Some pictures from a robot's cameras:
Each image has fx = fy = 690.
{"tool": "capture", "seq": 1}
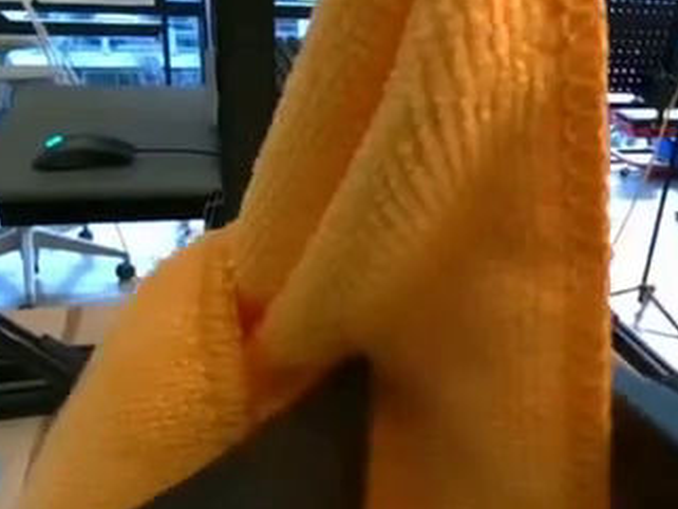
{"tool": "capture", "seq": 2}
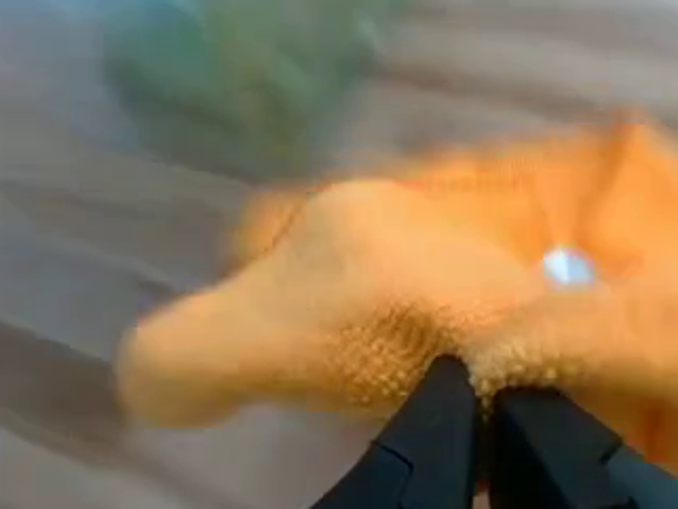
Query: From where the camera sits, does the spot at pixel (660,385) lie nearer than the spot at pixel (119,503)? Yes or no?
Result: Yes.
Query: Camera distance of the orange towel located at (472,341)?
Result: 0.3 ft.
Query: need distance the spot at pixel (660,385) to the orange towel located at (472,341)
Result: 0.1 ft.
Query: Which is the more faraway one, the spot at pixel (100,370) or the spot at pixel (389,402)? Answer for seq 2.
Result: The spot at pixel (100,370).
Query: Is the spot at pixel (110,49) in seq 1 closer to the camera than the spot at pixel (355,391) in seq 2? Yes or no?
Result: No.
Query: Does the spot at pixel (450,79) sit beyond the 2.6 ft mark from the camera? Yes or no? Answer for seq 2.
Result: No.
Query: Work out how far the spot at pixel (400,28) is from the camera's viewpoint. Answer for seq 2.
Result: 1.2 ft.
